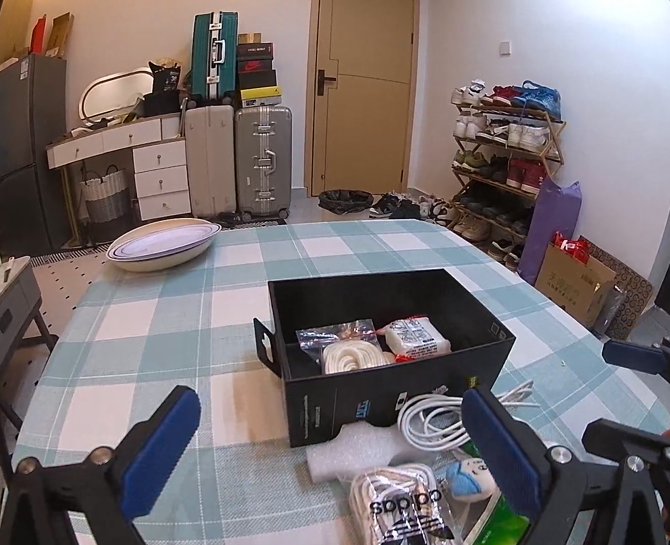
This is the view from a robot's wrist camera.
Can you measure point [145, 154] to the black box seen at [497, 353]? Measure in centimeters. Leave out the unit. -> 200.8
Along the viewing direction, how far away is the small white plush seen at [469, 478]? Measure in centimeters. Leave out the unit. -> 14.1
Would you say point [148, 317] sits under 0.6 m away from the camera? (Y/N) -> Y
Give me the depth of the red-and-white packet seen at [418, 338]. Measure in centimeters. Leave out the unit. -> 27.9
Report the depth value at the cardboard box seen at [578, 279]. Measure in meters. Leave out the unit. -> 0.989
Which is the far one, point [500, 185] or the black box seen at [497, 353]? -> point [500, 185]
